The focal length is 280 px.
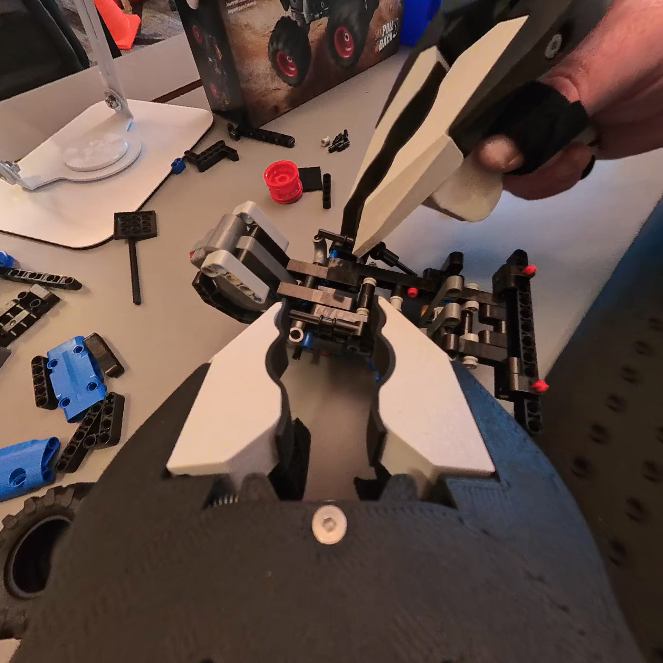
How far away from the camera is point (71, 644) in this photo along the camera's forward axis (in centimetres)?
3.7

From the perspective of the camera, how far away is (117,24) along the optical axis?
2088mm

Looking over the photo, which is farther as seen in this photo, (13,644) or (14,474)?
(14,474)

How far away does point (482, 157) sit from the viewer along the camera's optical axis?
0.125 m

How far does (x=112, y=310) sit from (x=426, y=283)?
225 millimetres

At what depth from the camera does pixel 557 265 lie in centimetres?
21.4

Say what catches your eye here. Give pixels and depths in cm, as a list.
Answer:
- grey desk (201, 201): 26.4 cm
- small black pin (332, 236): 15.9 cm

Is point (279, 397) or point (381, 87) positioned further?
point (381, 87)

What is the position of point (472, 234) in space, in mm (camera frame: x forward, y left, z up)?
(232, -118, 80)

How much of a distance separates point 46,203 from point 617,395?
1.527ft

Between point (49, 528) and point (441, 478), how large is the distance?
193 millimetres

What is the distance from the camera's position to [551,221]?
9.28 inches

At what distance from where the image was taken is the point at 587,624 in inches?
1.64

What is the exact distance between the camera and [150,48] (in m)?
0.430

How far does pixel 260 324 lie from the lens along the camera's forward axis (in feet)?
0.367

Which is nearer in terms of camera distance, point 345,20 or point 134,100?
point 345,20

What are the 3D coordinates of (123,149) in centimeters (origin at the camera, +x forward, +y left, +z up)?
(28.7, 21.5, 18.7)

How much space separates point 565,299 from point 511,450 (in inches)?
7.53
